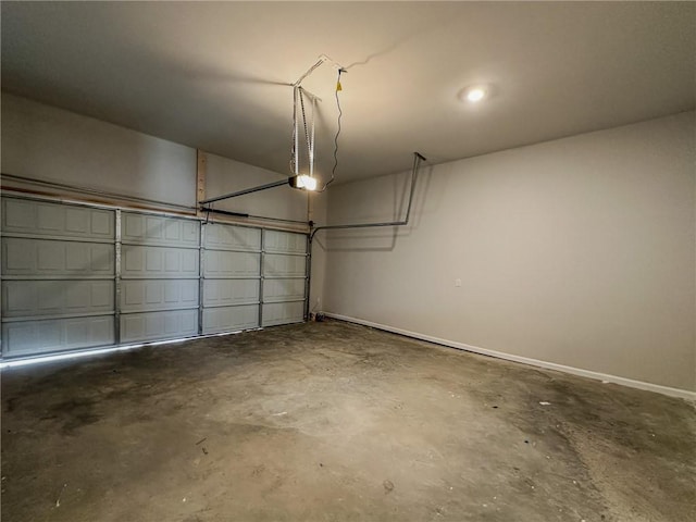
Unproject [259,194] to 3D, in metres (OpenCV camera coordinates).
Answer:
(-1.75, -1.32, 5.52)

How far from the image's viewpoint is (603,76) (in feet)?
8.23

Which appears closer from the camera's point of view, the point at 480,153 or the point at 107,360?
the point at 107,360

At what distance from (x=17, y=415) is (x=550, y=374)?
5381mm

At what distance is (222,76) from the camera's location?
2697 millimetres

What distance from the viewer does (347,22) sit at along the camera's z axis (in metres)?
2.02

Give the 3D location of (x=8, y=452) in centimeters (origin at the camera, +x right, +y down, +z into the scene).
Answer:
(-221, 125, 181)

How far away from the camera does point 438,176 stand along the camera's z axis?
15.9 ft

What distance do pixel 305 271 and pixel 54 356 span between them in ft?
13.3

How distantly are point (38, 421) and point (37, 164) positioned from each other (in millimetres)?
3037

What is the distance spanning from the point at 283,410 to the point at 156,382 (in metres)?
1.53

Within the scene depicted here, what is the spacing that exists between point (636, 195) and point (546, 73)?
195cm

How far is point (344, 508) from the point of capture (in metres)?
1.50

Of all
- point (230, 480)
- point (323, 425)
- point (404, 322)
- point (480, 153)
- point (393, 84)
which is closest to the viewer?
point (230, 480)

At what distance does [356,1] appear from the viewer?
1.85 metres

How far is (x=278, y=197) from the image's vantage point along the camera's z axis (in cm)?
586

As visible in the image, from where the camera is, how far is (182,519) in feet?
4.58

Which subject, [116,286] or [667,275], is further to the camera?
[116,286]

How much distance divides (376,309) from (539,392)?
3.12 metres

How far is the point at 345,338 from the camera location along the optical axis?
4941mm

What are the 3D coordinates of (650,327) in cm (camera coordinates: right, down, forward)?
(341, 75, 314)

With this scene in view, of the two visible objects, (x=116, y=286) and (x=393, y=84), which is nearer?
(x=393, y=84)

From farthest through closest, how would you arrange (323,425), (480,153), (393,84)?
(480,153) > (393,84) > (323,425)
